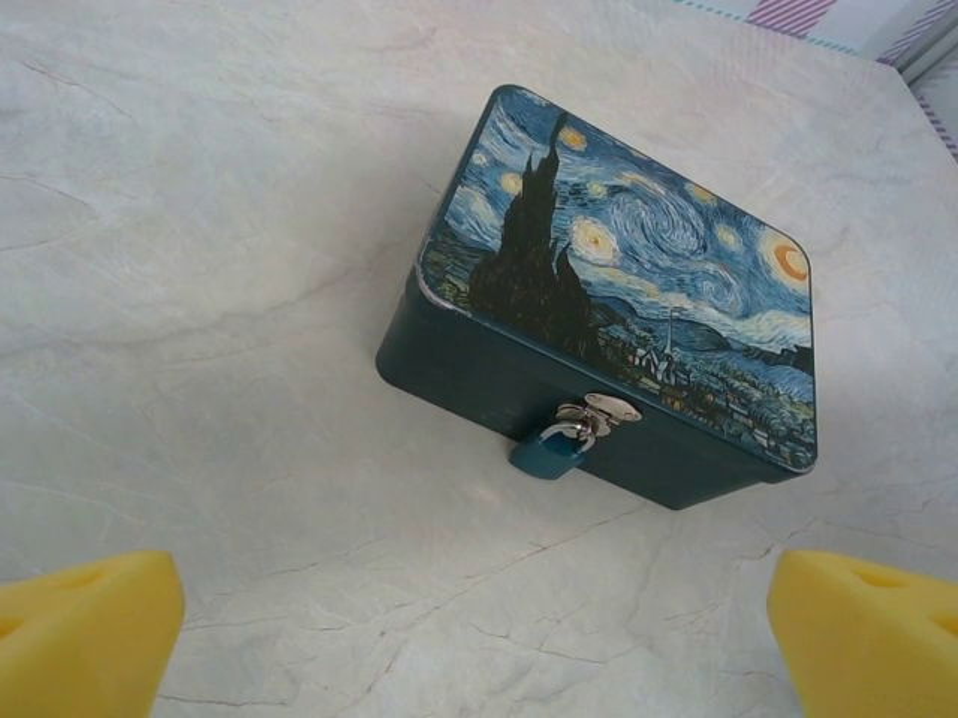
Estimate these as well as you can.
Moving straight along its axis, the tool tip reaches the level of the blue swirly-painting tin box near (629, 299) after 0.15 meters.
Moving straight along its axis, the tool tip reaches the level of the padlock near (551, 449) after 0.14 meters.
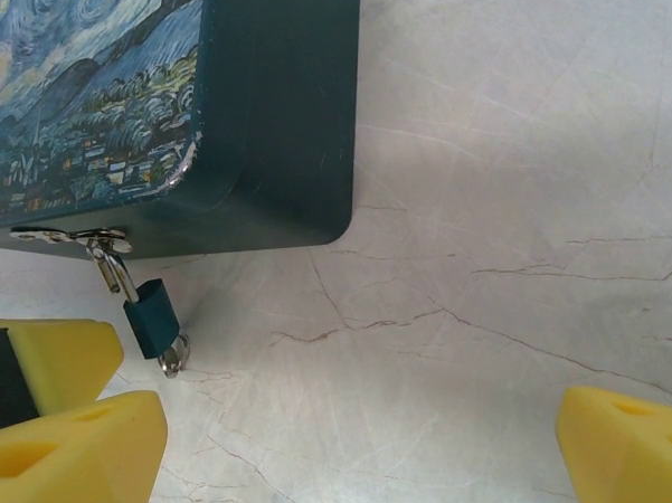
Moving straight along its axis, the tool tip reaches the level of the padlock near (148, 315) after 0.07 meters.
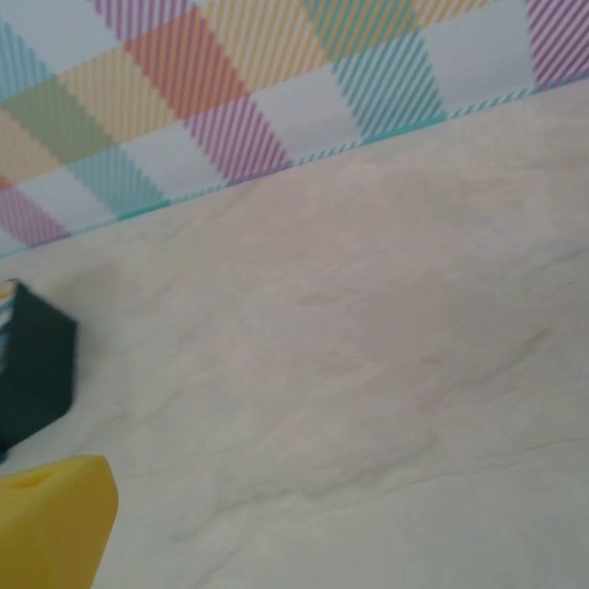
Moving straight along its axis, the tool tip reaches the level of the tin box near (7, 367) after 0.25 meters.
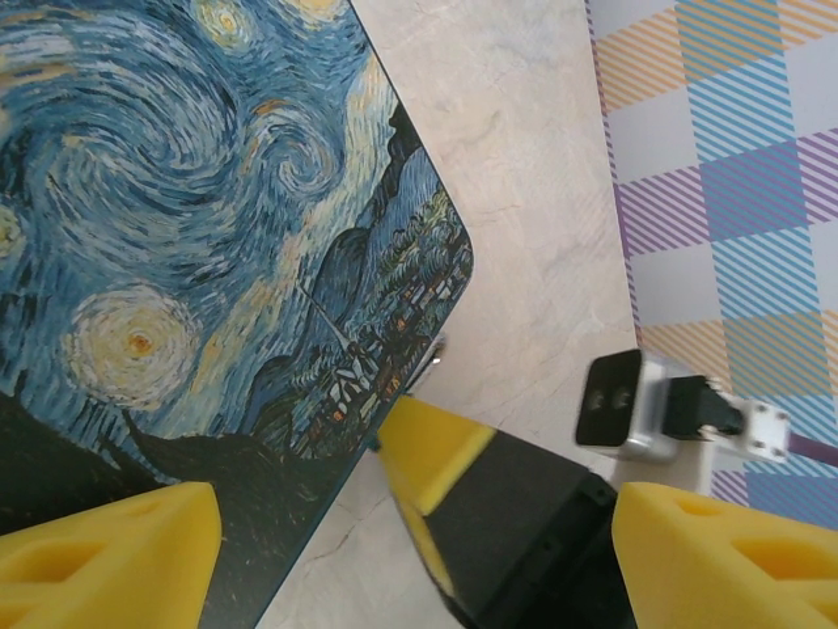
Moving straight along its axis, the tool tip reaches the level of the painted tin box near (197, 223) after 0.04 meters.
